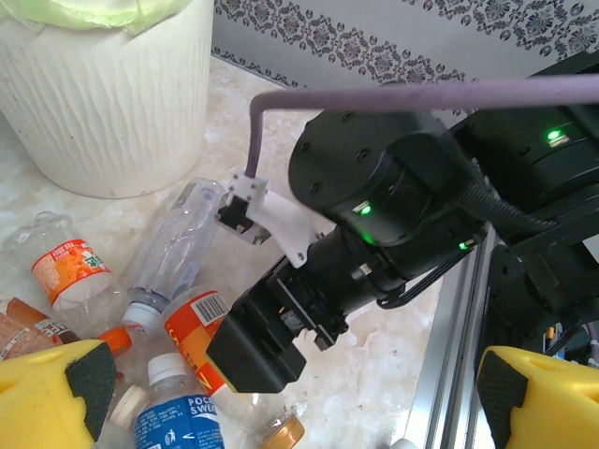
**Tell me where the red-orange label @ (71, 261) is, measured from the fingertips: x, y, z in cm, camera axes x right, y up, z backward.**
[-20.5, 0.3, -24.3]

